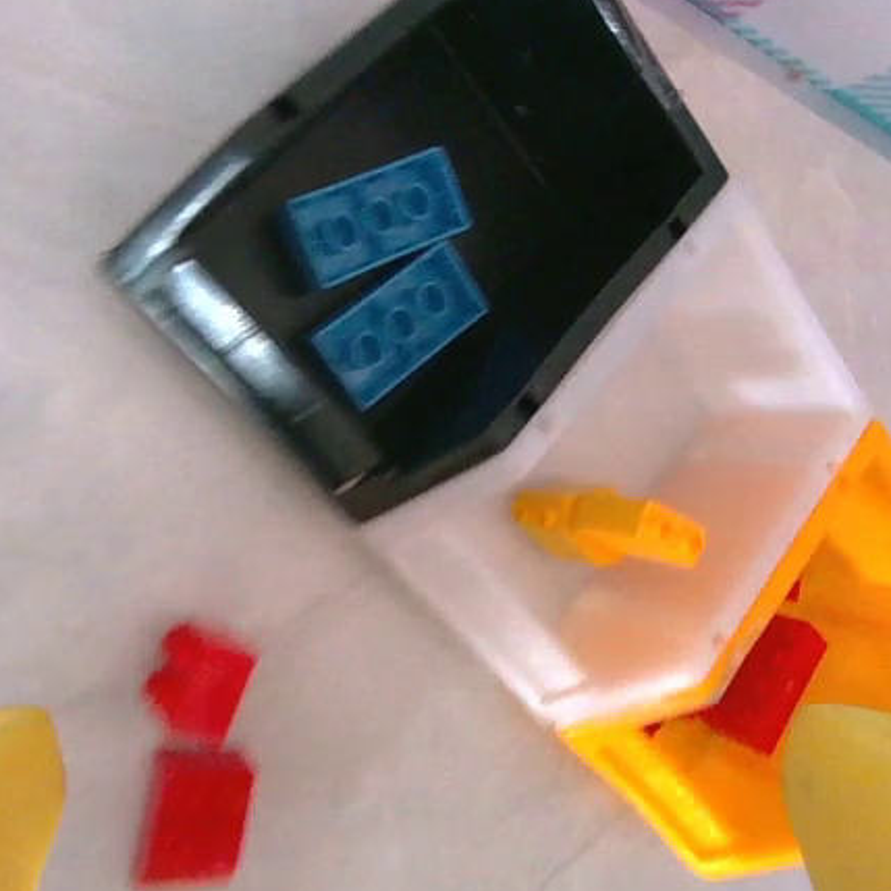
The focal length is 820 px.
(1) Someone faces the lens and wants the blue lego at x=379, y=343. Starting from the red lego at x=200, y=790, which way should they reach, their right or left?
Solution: Left
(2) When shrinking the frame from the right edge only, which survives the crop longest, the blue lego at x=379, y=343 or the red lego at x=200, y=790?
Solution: The red lego
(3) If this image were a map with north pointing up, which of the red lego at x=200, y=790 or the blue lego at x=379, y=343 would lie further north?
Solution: The blue lego
